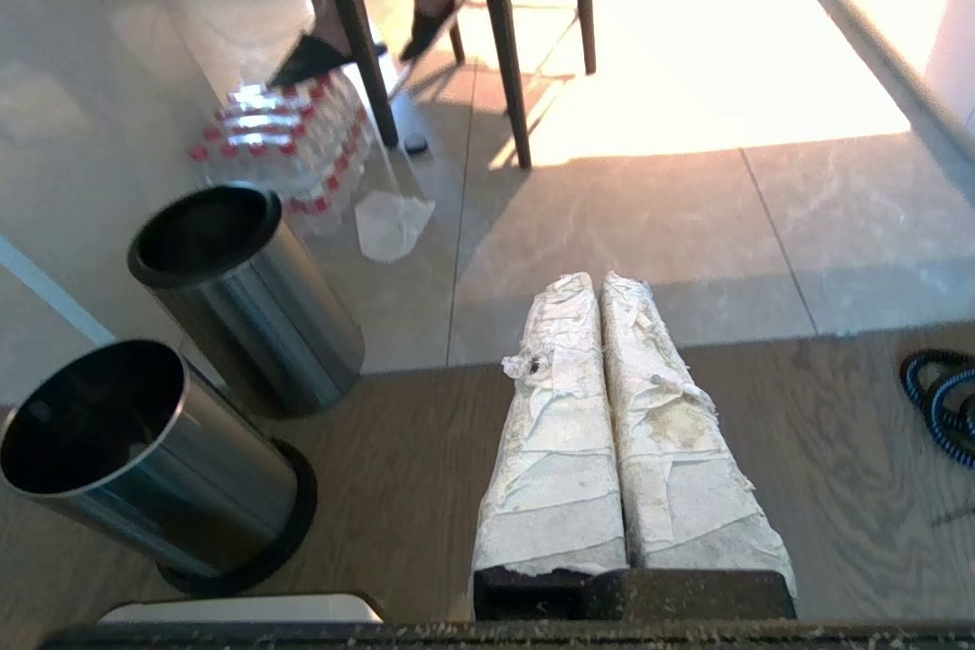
In the real world, how long is the steel bin located at (161, 491)?
Answer: Around 36.6 cm.
From the camera, how far is the steel bin located at (161, 491)?
Answer: Around 60.3 cm.
